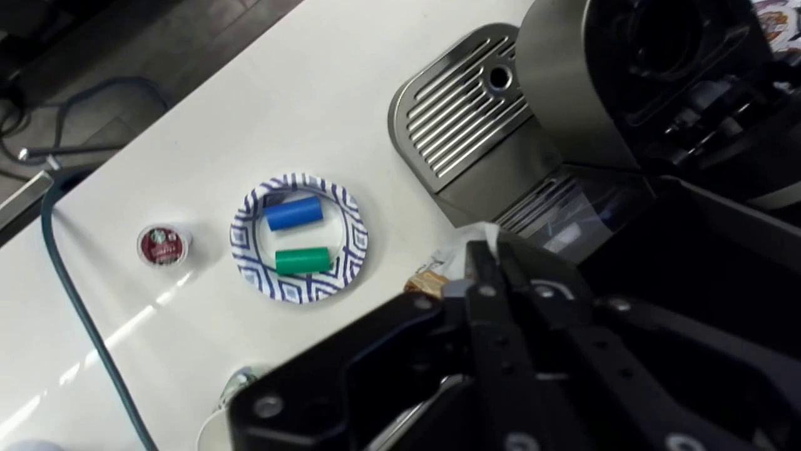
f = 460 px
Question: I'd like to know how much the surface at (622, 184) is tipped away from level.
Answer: 89 deg.

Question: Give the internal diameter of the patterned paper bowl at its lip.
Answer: 135 millimetres.

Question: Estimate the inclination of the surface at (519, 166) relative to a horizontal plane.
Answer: 12 deg.

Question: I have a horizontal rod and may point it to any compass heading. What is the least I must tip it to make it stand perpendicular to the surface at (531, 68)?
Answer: 0 deg.

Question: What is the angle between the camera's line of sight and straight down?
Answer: 16 deg.

